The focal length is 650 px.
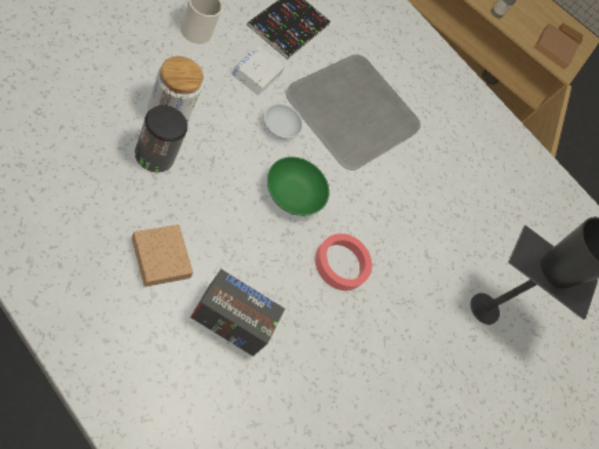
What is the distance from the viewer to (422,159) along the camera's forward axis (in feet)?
4.62

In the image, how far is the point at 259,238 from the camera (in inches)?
46.09

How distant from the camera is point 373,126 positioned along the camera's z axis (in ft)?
4.58

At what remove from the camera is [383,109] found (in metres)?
1.43

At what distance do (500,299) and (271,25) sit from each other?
0.73 m

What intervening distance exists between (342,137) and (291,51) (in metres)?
0.22

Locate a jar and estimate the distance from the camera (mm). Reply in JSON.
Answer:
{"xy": [178, 84], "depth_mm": 1097}

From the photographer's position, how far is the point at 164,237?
1073 millimetres

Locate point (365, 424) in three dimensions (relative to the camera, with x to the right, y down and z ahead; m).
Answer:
(0.106, 0.325, 1.093)

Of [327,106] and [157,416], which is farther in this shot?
[327,106]

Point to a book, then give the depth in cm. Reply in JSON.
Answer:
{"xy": [288, 24], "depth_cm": 142.6}

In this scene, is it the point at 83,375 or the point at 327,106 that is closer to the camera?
the point at 83,375

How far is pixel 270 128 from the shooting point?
49.61 inches

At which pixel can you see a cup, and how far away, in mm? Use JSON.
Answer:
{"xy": [577, 259], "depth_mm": 1039}

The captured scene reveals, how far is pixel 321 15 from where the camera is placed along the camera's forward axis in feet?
4.85

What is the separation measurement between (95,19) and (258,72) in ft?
1.11

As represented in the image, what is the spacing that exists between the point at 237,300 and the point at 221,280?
0.04 metres

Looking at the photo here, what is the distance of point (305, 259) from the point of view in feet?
3.90

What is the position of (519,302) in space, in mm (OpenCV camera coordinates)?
(431, 152, 1331)
